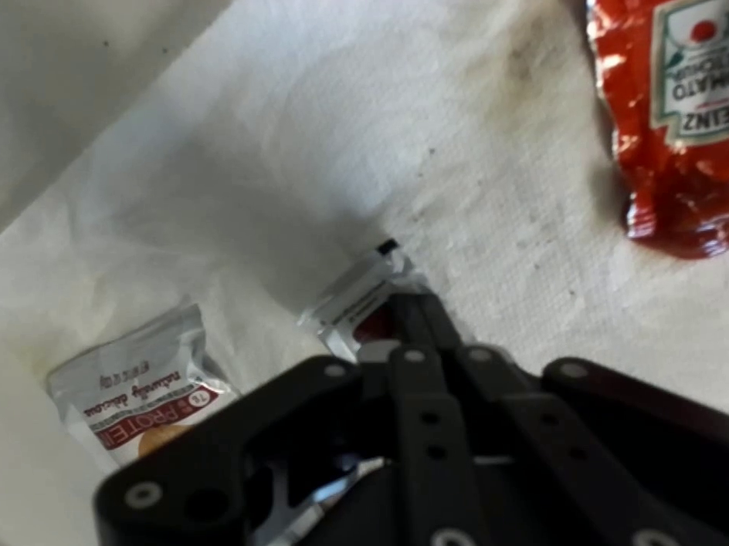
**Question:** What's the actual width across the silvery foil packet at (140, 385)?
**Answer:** Somewhere near 33 mm.

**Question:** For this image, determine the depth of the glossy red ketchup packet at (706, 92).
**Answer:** About 133 mm.

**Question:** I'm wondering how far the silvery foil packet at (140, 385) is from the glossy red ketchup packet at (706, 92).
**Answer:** Best guess: 176 mm.

